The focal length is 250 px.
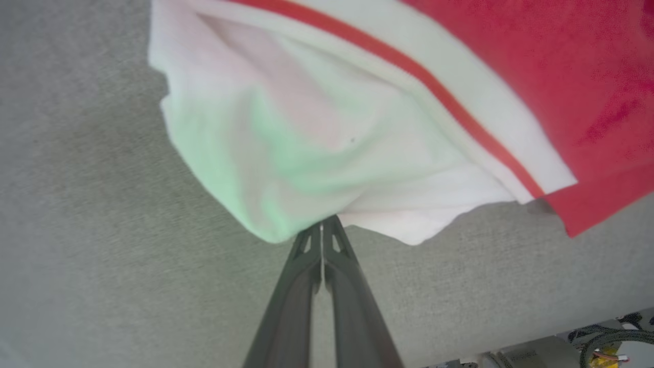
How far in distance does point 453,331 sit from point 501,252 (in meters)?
0.07

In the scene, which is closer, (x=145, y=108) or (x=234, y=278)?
(x=145, y=108)

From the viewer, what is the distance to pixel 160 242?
0.448ft

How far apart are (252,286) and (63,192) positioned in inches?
4.48

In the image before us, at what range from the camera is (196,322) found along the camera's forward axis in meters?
0.16

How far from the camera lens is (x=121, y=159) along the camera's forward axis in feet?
0.40

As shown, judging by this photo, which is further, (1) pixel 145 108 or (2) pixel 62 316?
(2) pixel 62 316

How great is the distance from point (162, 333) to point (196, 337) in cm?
2.3

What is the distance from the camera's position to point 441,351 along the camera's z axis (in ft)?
0.57

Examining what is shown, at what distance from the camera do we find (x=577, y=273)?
0.476 ft

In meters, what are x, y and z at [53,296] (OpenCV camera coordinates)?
(-0.182, 0.068, 0.157)

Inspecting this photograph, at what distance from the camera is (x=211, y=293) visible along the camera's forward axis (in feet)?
0.49

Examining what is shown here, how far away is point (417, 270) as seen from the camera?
14.2cm

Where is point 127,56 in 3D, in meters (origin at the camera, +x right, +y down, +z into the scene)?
(-0.086, -0.060, 0.104)

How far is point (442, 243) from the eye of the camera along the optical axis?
13.5cm

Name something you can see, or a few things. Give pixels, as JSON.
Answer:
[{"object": "garment", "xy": [317, 143]}]

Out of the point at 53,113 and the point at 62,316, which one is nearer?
the point at 53,113

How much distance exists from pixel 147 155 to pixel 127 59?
0.04 metres
